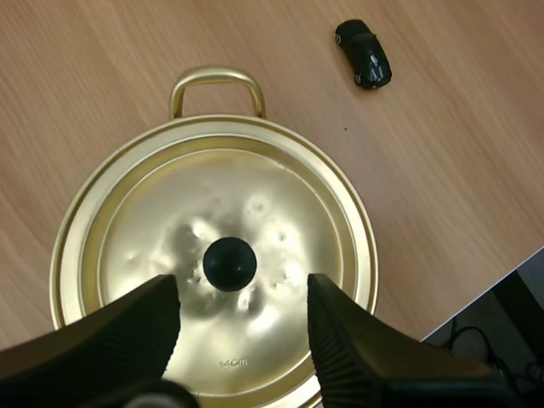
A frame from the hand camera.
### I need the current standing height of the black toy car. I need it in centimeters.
2.1cm

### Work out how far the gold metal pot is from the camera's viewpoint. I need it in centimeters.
17.6cm

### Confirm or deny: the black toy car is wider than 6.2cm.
No

